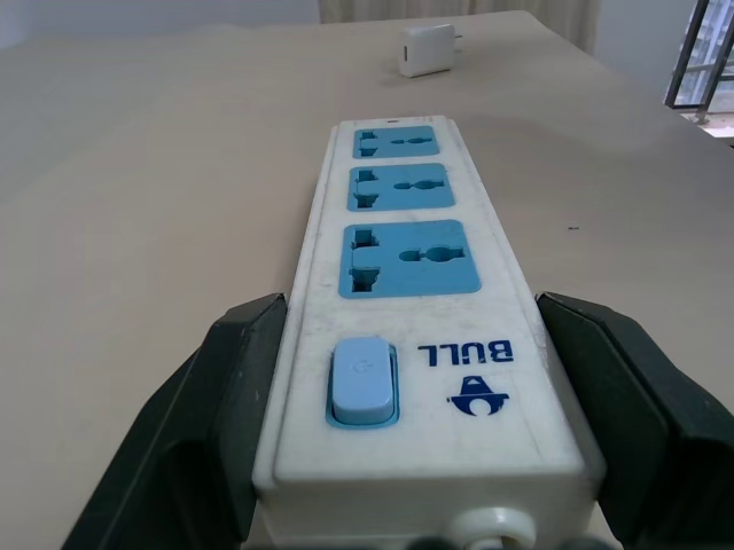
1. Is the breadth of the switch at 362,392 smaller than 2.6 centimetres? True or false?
true
